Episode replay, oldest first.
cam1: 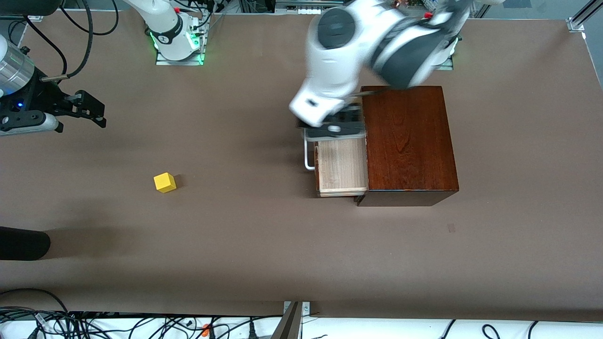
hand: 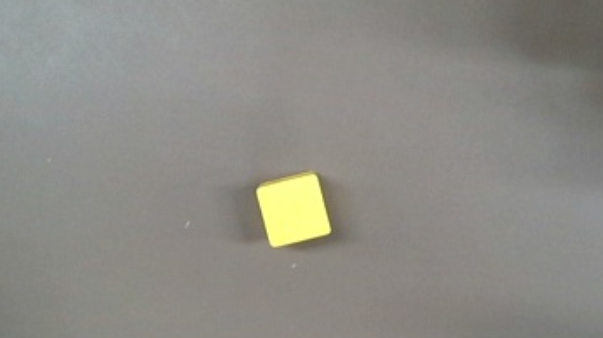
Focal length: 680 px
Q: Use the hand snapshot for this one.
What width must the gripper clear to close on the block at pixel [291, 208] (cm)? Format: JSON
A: {"value_cm": 5.1}
